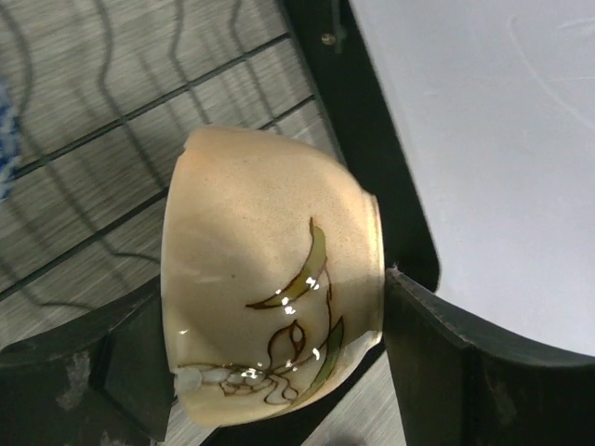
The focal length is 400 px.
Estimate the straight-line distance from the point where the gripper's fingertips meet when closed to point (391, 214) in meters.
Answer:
0.116

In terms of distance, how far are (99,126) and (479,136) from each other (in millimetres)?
224

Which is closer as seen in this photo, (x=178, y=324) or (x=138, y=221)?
(x=178, y=324)

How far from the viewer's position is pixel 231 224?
0.109 metres

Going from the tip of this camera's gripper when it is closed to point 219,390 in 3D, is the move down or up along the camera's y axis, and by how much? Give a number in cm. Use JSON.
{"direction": "down", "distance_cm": 2.7}

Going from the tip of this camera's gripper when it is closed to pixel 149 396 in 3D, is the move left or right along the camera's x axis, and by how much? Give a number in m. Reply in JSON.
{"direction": "left", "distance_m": 0.035}

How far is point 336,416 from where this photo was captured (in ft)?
0.979

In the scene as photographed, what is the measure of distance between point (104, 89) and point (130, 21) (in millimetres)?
35

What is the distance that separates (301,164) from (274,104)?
12.9cm

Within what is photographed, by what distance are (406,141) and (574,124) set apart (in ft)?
0.366

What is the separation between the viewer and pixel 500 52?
221mm

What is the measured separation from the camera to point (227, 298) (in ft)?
0.355

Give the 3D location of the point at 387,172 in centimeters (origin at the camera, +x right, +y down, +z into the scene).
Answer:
(5.0, -2.8, 22.7)

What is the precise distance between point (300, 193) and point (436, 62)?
0.605 ft

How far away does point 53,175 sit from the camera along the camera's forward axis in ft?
0.588

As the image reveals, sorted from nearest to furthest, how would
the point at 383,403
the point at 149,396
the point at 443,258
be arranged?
the point at 149,396, the point at 383,403, the point at 443,258

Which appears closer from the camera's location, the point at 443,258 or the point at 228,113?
the point at 228,113

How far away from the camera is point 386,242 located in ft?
0.855

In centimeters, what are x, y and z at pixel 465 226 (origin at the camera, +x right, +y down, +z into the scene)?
(13.2, 0.3, 31.8)

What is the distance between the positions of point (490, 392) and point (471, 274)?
30.0 centimetres

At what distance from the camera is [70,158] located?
0.183 meters

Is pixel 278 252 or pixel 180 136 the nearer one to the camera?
pixel 278 252

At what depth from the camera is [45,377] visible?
6.1 cm

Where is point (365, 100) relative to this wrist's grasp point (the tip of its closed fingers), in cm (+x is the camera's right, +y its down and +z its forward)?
(4.0, -8.3, 5.9)

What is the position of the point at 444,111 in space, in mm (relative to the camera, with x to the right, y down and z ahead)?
(98, -75, 269)

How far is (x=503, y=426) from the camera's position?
64mm

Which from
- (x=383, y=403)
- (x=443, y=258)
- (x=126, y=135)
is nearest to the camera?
(x=126, y=135)
